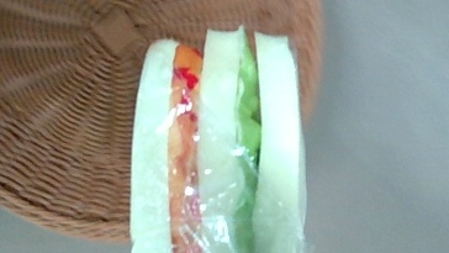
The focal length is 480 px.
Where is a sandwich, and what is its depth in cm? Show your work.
Location: (222, 212)
Edge pixels: (131, 212), (305, 212)
Apparent span = 305 - 131 = 174 px
Actual span: about 4.9 cm
Depth = focal length * actual span / apparent span = 480 * 4.9 / 174 = 13.5 cm
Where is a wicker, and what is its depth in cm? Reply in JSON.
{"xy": [46, 29], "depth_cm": 35.2}
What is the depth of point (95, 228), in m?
0.343
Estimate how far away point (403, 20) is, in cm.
36.0
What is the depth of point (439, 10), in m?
0.358
